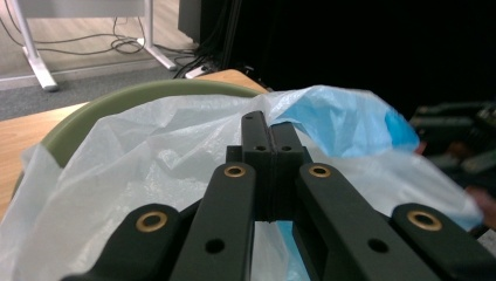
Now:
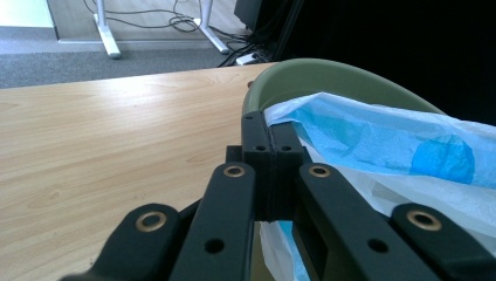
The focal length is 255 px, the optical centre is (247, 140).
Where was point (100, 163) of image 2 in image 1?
out of view
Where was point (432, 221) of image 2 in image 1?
on the gripper
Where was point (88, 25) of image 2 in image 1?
[17, 59]
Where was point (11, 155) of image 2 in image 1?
out of view
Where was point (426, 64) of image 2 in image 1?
[360, 56]
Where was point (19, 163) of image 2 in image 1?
out of view
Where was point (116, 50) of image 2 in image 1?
[51, 83]
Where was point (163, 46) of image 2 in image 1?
[105, 71]
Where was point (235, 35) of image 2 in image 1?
[183, 50]
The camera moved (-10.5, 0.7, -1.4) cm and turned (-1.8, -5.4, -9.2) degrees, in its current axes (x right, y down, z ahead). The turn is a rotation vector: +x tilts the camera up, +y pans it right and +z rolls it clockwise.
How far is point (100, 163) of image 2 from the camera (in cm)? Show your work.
In image 1: out of view, so can't triangulate
Depth by eye: about 32.0 cm
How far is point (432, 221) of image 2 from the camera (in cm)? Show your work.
In image 1: it moves with the camera, so can't triangulate
Depth by eye: about 5.8 cm
